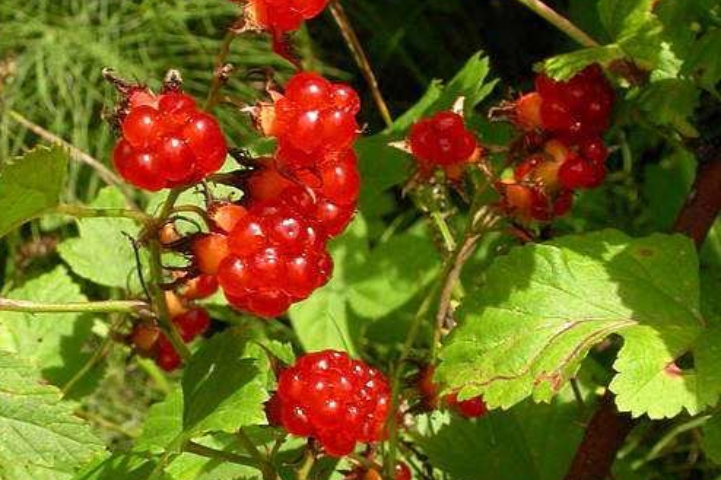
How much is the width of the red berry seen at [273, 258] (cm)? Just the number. 1.7
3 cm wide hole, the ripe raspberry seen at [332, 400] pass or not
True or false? true
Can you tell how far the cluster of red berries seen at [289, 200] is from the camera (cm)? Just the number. 24.6
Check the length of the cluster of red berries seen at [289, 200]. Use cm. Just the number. 3.1
